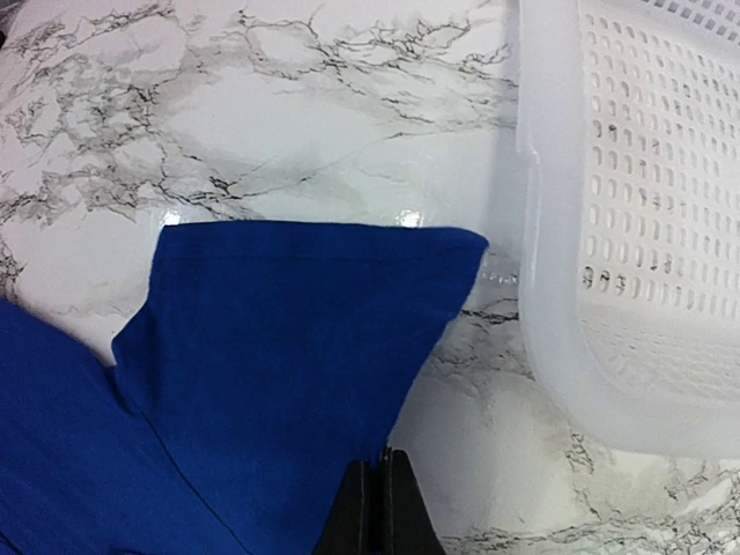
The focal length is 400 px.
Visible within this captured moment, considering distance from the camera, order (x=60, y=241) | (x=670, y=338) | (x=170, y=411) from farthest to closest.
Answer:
(x=60, y=241)
(x=170, y=411)
(x=670, y=338)

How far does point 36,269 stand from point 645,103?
0.412 metres

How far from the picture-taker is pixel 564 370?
76mm

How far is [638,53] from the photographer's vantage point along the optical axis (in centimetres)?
17.4

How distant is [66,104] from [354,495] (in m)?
0.332

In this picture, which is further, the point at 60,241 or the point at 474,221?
the point at 60,241

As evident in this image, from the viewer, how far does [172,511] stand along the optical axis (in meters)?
0.191

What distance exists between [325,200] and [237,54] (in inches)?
4.56

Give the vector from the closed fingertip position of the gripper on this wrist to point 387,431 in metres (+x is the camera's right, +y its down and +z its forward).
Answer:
(0.012, 0.025, 0.091)

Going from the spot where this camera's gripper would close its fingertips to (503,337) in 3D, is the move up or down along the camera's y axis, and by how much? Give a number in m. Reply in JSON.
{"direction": "up", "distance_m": 0.022}

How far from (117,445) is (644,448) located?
0.261 m

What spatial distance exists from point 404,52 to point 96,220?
0.215 metres

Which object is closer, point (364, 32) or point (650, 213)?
point (650, 213)

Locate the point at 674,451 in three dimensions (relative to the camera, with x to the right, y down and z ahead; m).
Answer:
(0.078, 0.044, 0.071)

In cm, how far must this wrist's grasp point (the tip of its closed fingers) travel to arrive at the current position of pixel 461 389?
9.9

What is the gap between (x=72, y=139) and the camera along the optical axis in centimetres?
22.9

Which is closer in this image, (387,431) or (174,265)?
(387,431)

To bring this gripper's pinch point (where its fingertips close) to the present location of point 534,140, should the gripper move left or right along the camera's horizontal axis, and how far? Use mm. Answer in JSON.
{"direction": "right", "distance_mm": 39}

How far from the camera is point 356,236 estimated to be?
0.634 feet

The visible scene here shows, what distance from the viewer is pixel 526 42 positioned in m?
0.086

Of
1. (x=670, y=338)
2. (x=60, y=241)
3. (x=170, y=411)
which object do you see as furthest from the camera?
(x=60, y=241)

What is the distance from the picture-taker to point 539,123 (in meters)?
0.084

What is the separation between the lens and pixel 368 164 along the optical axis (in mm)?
196

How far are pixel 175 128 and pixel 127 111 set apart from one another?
0.049 meters

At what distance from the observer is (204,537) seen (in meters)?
0.188

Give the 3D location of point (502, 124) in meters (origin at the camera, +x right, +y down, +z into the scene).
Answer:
(0.074, -0.078, 0.188)

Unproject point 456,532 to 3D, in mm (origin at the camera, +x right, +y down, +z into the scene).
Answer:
(50, 134, 174)
